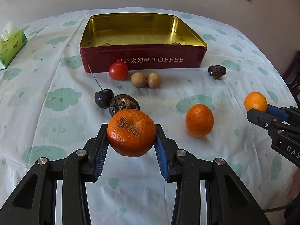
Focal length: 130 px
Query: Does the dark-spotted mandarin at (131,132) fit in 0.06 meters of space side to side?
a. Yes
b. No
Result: a.
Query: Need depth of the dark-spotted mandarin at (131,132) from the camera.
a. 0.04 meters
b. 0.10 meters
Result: b.
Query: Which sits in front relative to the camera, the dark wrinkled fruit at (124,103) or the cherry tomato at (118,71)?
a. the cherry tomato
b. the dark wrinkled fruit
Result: b.
